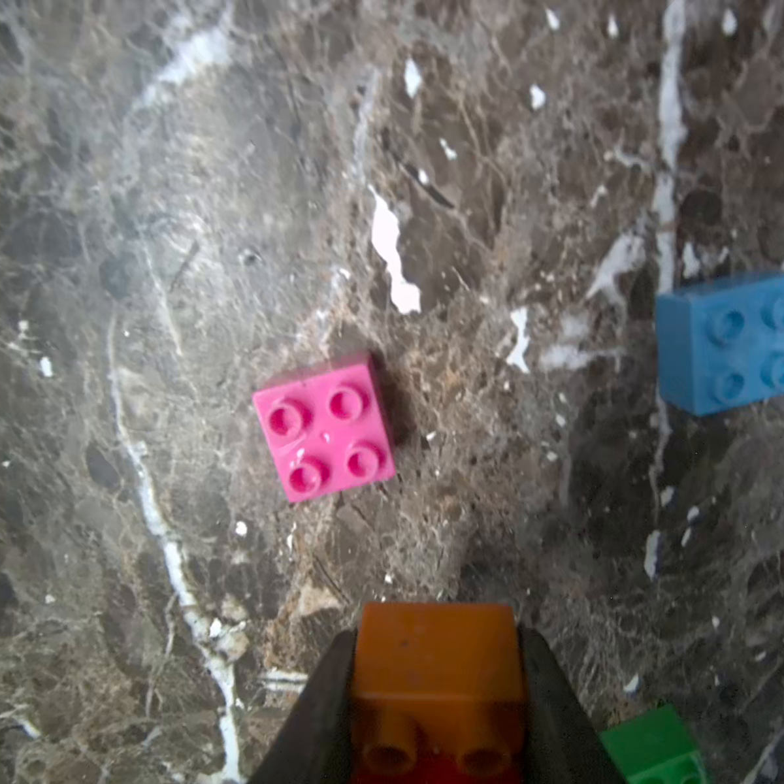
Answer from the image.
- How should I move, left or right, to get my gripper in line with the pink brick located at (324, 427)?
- Left.
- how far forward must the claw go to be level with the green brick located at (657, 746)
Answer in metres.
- Around 0.037 m.
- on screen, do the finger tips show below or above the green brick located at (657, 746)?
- Above.
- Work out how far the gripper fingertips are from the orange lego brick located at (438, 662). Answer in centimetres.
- Around 1.7 cm.
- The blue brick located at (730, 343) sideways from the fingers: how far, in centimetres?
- 8.1 cm right.
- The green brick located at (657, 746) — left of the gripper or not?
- No.
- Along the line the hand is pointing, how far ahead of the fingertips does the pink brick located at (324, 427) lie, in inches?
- Around 1.6 in.
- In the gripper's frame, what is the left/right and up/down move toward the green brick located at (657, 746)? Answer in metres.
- 0.090 m right and 0.104 m down.
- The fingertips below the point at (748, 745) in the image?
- No.
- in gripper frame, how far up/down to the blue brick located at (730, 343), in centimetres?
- 4.8 cm up.
